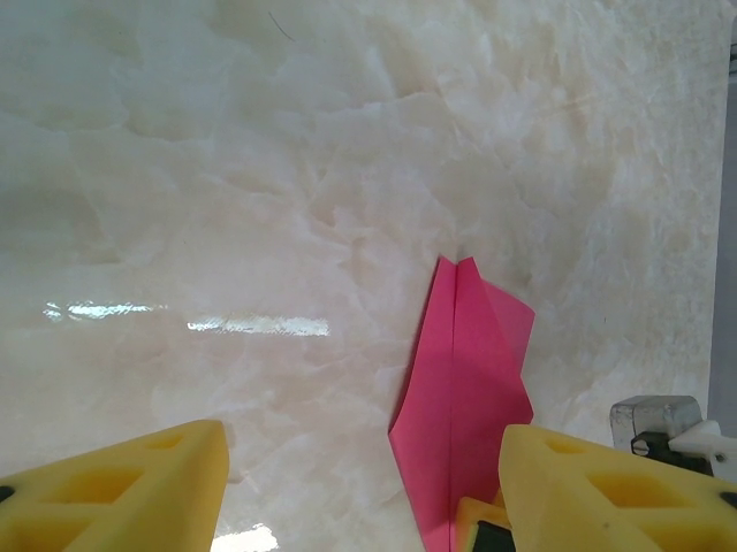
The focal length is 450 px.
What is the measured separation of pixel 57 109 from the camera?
0.136 metres

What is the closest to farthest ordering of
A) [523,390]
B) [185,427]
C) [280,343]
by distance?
[185,427] < [280,343] < [523,390]

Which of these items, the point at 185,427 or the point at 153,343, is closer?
the point at 185,427

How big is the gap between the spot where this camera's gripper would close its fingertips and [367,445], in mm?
128

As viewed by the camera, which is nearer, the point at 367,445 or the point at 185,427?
the point at 185,427

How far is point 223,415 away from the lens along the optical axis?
0.171m

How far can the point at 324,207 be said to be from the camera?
7.68 inches

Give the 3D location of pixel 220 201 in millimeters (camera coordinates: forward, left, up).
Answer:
(168, 52, 29)

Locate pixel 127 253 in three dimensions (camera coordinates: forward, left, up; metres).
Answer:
(0.149, 0.078, 0.009)

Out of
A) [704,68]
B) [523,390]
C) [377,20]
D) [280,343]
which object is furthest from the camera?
[704,68]

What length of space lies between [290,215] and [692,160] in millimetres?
475

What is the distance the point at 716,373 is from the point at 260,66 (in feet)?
2.118

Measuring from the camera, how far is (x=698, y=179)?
0.476 metres

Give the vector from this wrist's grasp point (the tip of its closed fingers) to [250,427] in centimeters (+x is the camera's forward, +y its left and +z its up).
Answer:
(8.4, 4.4, -2.4)

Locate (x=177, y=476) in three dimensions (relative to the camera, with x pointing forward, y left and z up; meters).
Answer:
(0.070, 0.029, -0.031)

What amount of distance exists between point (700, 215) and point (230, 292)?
52.6 cm

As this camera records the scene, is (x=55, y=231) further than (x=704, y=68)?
No

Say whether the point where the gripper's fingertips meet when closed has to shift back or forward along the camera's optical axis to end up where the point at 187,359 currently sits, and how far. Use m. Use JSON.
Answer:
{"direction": "forward", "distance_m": 0.069}

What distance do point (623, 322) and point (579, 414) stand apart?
9.4cm

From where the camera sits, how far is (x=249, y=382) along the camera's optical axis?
177mm

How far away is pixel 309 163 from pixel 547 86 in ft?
0.645

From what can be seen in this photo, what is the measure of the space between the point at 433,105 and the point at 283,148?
3.66 inches

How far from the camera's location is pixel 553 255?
30.7 cm

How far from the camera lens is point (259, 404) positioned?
0.180 metres

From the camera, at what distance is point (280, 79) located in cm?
18.1

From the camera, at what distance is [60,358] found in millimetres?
139

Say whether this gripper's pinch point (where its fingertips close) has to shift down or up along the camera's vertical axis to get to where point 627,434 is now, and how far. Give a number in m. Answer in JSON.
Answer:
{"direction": "down", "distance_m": 0.022}
